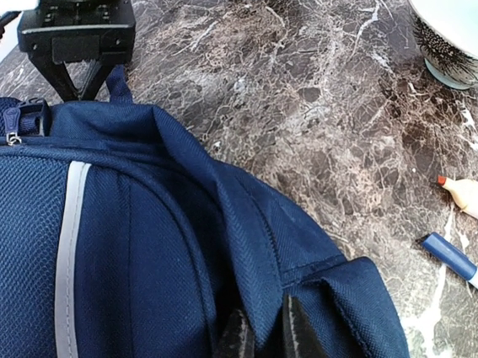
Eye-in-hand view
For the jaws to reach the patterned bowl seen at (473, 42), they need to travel 18.9 centimeters to the right, 10.1 centimeters up and 16.4 centimeters forward.
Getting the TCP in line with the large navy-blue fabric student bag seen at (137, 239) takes 4.8 centimeters to the left and 2.0 centimeters up.
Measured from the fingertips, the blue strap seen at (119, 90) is 21.7 centimeters away.
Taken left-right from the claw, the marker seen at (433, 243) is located 9.8 centimeters to the right.
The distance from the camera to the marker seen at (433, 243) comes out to 14.5 centimeters.
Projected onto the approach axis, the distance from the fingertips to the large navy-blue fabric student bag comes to 1.3 centimeters.
